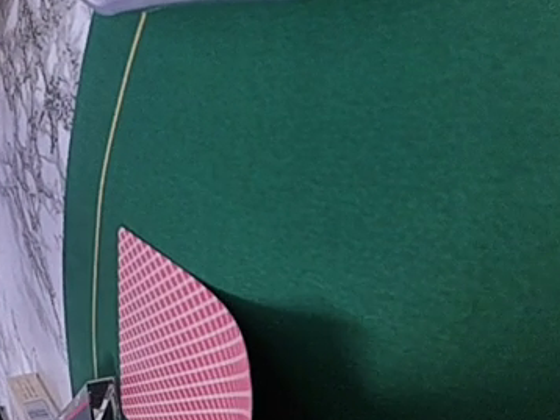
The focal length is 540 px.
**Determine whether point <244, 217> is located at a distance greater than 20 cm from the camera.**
no

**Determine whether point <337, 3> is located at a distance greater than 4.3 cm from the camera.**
yes

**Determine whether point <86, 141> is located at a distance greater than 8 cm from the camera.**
yes

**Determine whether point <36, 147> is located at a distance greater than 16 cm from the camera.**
yes

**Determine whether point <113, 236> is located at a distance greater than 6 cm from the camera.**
yes

